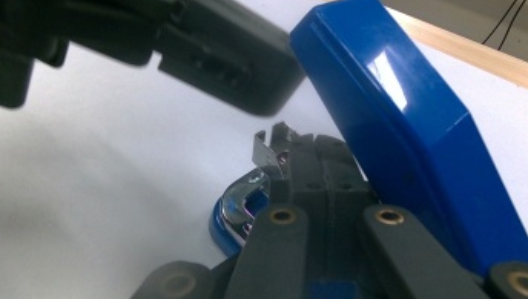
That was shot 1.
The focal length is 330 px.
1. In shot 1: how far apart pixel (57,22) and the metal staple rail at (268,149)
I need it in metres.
0.063 m
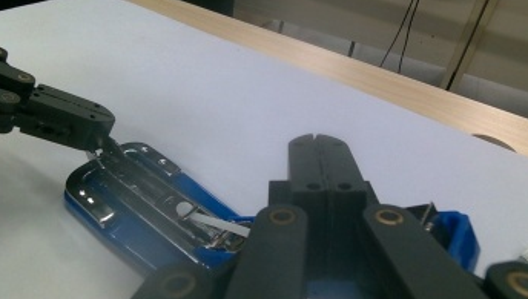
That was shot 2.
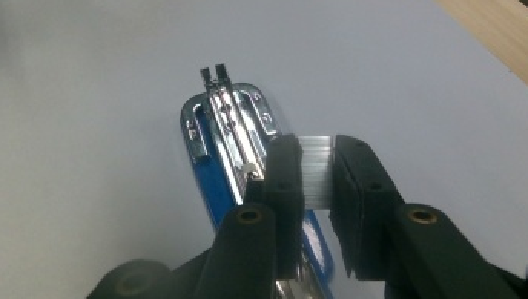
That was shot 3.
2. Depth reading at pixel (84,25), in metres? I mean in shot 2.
0.398 m
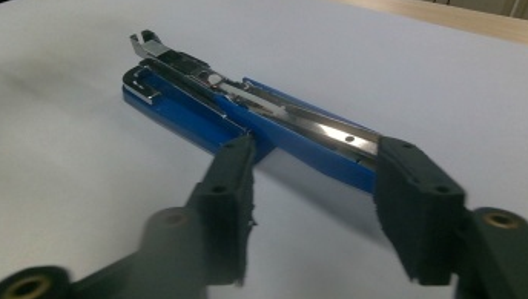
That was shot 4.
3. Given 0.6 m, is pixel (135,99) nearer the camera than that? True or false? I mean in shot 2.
true
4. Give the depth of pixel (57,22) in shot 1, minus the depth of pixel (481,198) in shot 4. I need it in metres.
-0.089 m
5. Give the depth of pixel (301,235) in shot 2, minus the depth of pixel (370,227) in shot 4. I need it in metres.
-0.090 m
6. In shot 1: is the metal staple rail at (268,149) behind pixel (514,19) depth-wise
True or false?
false
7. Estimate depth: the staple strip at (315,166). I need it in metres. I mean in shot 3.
0.095 m
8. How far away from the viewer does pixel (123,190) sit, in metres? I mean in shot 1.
0.152 m
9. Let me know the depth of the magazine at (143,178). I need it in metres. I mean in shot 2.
0.182 m
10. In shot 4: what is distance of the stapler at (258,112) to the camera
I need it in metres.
0.174 m
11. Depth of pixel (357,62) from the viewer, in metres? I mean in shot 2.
0.400 m
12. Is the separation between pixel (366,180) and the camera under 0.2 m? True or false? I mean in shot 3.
true
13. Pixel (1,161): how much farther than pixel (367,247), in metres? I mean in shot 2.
0.161 m
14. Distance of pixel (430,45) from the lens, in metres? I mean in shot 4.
0.266 m
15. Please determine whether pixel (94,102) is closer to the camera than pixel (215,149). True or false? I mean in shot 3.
false
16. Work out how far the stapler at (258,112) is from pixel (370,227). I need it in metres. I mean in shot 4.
0.080 m
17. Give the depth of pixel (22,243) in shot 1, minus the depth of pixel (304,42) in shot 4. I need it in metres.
-0.157 m
